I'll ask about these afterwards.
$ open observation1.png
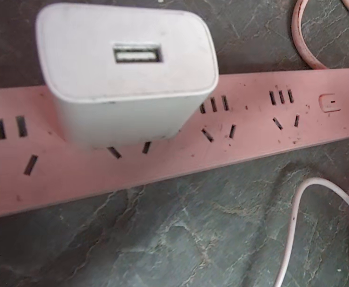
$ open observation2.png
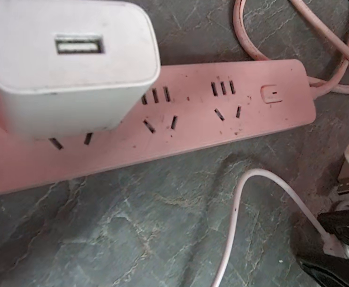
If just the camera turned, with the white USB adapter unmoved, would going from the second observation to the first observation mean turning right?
No

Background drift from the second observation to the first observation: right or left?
Right

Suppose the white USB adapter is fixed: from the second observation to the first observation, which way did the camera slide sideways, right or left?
Left

